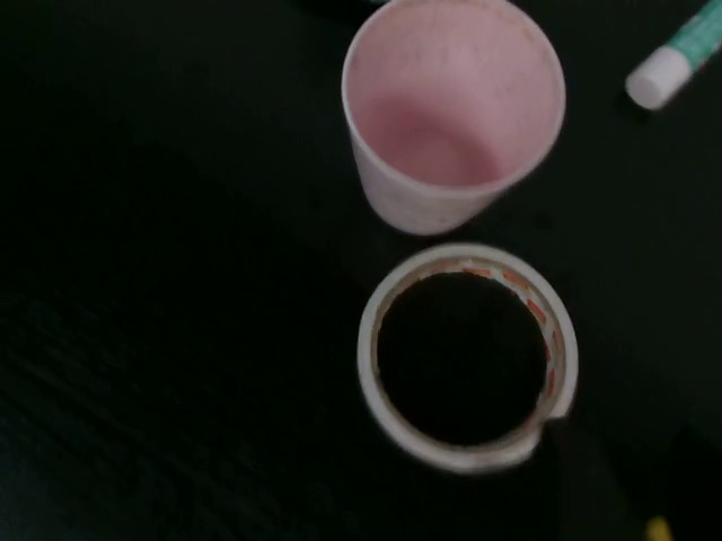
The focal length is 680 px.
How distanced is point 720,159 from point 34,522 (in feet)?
1.149

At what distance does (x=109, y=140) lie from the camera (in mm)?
321

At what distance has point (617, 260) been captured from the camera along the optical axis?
321mm

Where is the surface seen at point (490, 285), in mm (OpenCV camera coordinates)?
(64, 3, 315)

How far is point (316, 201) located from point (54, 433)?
0.152 m

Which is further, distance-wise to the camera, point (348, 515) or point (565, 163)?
point (565, 163)

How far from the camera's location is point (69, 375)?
296 mm

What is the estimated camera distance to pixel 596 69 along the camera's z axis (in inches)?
13.44

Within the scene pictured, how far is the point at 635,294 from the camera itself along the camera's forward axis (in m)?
0.318

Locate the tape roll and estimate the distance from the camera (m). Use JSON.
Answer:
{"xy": [465, 355], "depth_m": 0.308}

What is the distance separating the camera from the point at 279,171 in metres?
0.322

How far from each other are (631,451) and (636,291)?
0.238ft

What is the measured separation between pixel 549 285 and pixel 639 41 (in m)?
0.138

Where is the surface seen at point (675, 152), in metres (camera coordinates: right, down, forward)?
(0.157, -0.061, 0.334)

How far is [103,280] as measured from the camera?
30.6 centimetres

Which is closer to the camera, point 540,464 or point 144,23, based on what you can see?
point 540,464

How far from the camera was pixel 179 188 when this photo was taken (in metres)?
0.317

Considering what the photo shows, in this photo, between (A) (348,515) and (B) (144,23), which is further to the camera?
(B) (144,23)
